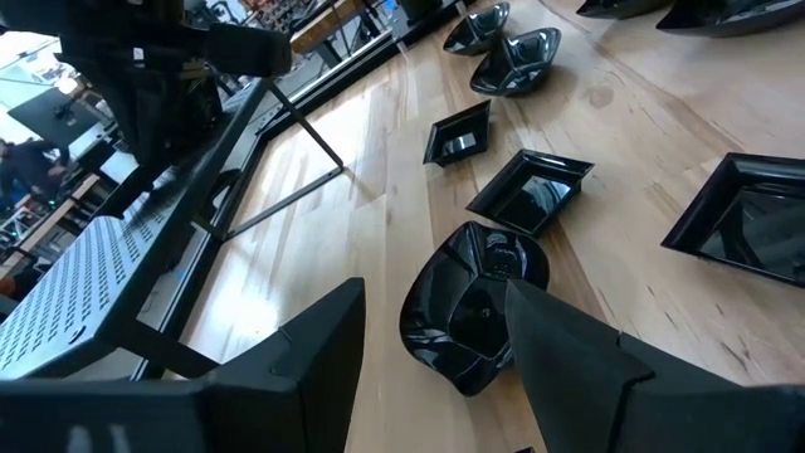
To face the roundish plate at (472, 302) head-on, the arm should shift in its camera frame down.
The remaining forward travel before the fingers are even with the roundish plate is 11 centimeters.
